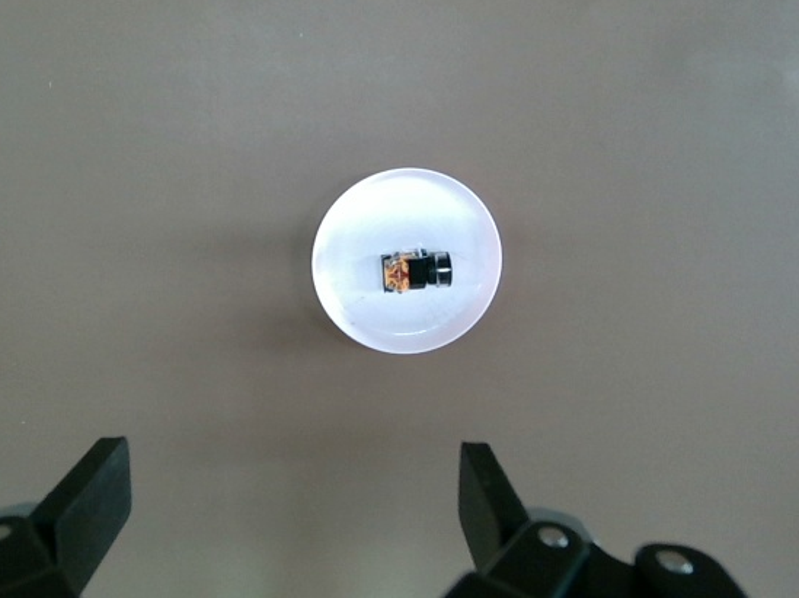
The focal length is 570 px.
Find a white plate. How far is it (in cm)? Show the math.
Location: (399, 208)
Edge pixels: (340, 327), (473, 195)
Apparent span = √((473 - 340)² + (327 - 195)²) = 187 px
Actual span ≈ 18.4 cm
Distance from the camera = focal length · actual span / apparent span = 570 · 18.4 / 187 = 56.1 cm
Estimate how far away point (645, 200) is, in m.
0.56
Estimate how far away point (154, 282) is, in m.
0.57
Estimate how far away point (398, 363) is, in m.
0.59
